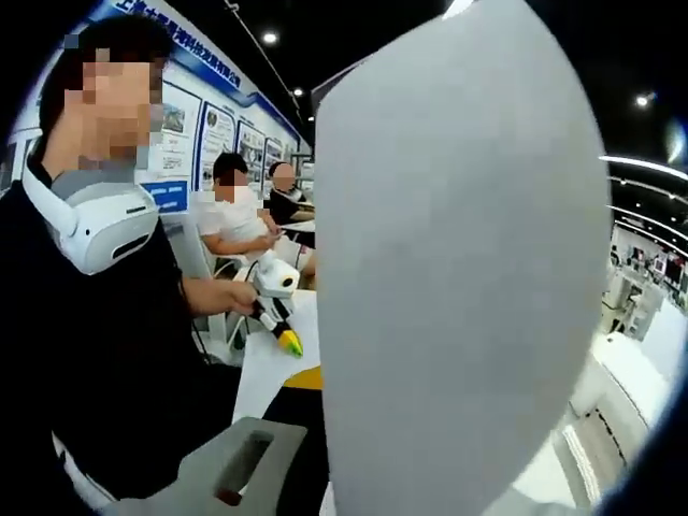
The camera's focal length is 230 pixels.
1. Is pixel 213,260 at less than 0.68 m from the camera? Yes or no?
No.
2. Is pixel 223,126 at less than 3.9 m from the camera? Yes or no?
Yes.
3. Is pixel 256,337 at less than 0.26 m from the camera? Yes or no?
No.
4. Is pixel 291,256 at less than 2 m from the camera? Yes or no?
Yes.
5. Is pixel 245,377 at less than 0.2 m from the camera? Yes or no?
No.
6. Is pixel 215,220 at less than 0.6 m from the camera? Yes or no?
No.
